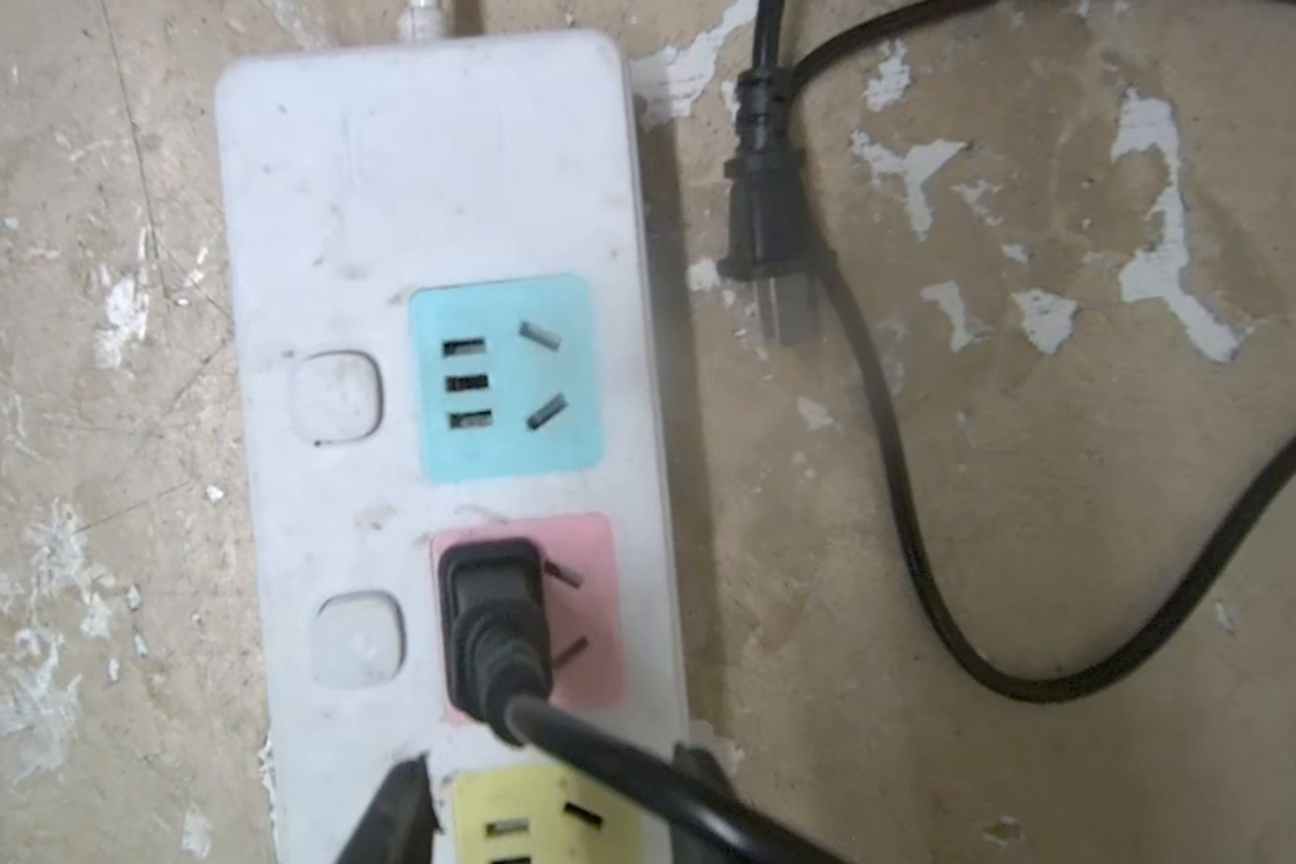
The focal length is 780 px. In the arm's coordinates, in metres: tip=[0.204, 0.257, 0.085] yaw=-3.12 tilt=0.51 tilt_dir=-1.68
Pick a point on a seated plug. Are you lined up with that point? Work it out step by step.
Seated plug: at (487, 621)
Where the gripper would land: (530, 668)
Error right in the picture ≈ -0.008 m
Error up in the picture ≈ 0.014 m
Picture right, in the arm's axes = (cos(yaw), sin(yaw)) = (cos(-3.12), sin(-3.12)) = (-1.000, -0.022)
Picture up, in the arm's axes = (-sin(yaw), cos(yaw)) = (0.022, -1.000)
Move = error right × picture right + error up × picture up = -0.008 × (-1.000, -0.022) + 0.014 × (0.022, -1.000) = (0.008, -0.014) m
New position = tip + move = (0.204, 0.257) + (0.008, -0.014) = (0.212, 0.243) m
Distance to move = √(0.008² + (-0.014)²) = 0.016 m
Lined up (within 0.02 m)? 0.016 < 0.02, so yes
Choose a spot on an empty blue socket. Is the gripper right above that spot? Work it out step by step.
Empty blue socket: at (504, 375)
Where the gripper would land: (530, 668)
Error right in the picture ≈ -0.005 m
Error up in the picture ≈ 0.051 m
Picture right, in the arm's axes = (cos(yaw), sin(yaw)) = (cos(-3.12), sin(-3.12)) = (-1.000, -0.022)
Picture up, in the arm's axes = (-sin(yaw), cos(yaw)) = (0.022, -1.000)
Move = error right × picture right + error up × picture up = -0.005 × (-1.000, -0.022) + 0.051 × (0.022, -1.000) = (0.006, -0.051) m
New position = tip + move = (0.204, 0.257) + (0.006, -0.051) = (0.210, 0.206) m
Distance to move = √(0.006² + (-0.051)²) = 0.051 m
Lined up (within 0.02 m)? 0.051 ≥ 0.02, so no
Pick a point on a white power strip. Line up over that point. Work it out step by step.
White power strip: at (427, 153)
Where the gripper would land: (530, 668)
Error right in the picture ≈ -0.020 m
Error up in the picture ≈ 0.088 m
Picture right, in the arm's axes = (cos(yaw), sin(yaw)) = (cos(-3.12), sin(-3.12)) = (-1.000, -0.022)
Picture up, in the arm's axes = (-sin(yaw), cos(yaw)) = (0.022, -1.000)
Move = error right × picture right + error up × picture up = -0.020 × (-1.000, -0.022) + 0.088 × (0.022, -1.000) = (0.022, -0.088) m
New position = tip + move = (0.204, 0.257) + (0.022, -0.088) = (0.226, 0.169) m
Distance to move = √(0.022² + (-0.088)²) = 0.091 m
Lined up already (within 0.02 m)? 0.091 ≥ 0.02, so no
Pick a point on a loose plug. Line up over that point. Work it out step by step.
Loose plug: at (767, 214)
Where the gripper would land: (530, 668)
Error right in the picture ≈ 0.047 m
Error up in the picture ≈ 0.081 m
Picture right, in the arm's axes = (cos(yaw), sin(yaw)) = (cos(-3.12), sin(-3.12)) = (-1.000, -0.022)
Picture up, in the arm's axes = (-sin(yaw), cos(yaw)) = (0.022, -1.000)
Move = error right × picture right + error up × picture up = 0.047 × (-1.000, -0.022) + 0.081 × (0.022, -1.000) = (-0.045, -0.082) m
New position = tip + move = (0.204, 0.257) + (-0.045, -0.082) = (0.159, 0.175) m
Distance to move = √((-0.045)² + (-0.082)²) = 0.094 m
Lined up already (within 0.02 m)? 0.094 ≥ 0.02, so no
